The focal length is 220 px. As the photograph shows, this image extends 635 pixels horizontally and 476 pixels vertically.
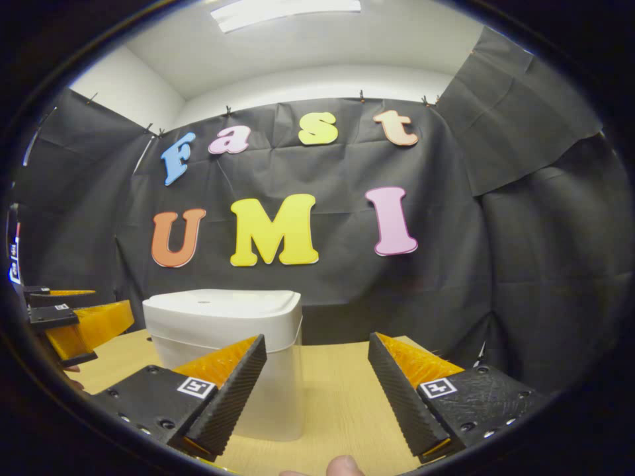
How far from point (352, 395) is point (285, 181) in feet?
2.801

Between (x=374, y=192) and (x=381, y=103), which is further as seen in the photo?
(x=381, y=103)

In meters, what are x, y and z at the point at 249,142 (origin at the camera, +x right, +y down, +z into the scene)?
(-0.339, -0.540, 0.904)

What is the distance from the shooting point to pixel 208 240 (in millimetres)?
800

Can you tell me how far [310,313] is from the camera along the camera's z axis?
705 millimetres

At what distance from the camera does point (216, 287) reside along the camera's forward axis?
0.758 m

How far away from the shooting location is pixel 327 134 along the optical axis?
0.877 m

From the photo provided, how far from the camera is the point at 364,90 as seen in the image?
0.932 meters

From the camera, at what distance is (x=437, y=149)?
0.769 meters

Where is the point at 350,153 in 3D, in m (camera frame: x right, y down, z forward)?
(0.142, -0.421, 0.845)

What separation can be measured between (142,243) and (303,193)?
2.769ft

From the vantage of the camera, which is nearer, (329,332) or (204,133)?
(329,332)

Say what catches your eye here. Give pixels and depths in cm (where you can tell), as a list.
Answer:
- worktop (337, 410)
- garbage bin (275, 379): 19.0 cm
- person (343, 467)

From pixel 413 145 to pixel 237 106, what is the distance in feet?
4.032

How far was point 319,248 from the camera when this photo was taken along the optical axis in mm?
770

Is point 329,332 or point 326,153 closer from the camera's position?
point 329,332

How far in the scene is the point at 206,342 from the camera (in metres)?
0.187

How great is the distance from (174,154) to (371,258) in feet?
4.003
